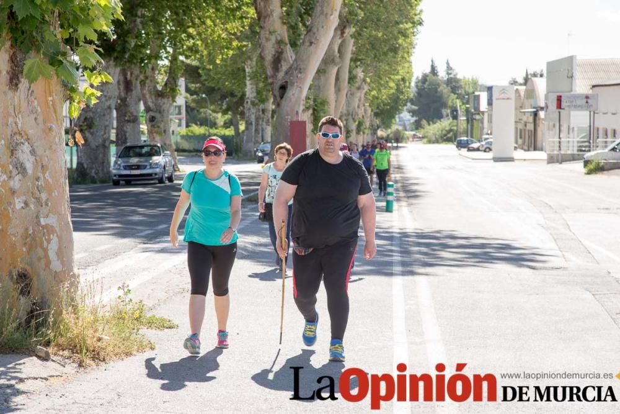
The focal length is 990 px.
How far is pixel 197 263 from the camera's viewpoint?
7.86 meters

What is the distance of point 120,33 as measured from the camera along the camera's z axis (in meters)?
32.0

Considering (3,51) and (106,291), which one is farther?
(106,291)

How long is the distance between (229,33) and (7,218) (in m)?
39.5

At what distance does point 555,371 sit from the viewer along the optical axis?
720cm

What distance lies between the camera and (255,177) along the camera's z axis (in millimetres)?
43812

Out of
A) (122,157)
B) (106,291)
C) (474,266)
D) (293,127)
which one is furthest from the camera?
(122,157)

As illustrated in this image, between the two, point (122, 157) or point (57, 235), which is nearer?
point (57, 235)

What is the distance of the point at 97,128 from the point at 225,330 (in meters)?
29.2

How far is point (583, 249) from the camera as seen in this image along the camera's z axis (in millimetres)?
16578

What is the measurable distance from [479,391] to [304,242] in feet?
5.70

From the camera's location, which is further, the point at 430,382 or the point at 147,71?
the point at 147,71

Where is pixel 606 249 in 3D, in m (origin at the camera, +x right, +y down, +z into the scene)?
(4.92, 0.71, 16.53)

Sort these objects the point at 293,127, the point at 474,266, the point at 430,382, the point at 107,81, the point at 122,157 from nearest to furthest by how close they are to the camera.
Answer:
the point at 430,382 → the point at 107,81 → the point at 474,266 → the point at 293,127 → the point at 122,157

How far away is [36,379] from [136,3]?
1099 inches

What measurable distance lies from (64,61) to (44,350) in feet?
7.30

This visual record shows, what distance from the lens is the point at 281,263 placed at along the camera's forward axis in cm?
1311

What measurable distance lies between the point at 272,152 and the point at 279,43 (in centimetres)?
510

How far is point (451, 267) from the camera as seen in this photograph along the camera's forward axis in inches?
550

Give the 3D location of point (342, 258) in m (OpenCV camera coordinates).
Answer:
(0.25, 0.39, 7.55)

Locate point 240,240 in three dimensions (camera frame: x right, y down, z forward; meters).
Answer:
(-1.15, 0.56, 16.50)

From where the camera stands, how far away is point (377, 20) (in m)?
42.0

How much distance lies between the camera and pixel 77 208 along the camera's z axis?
79.2 feet
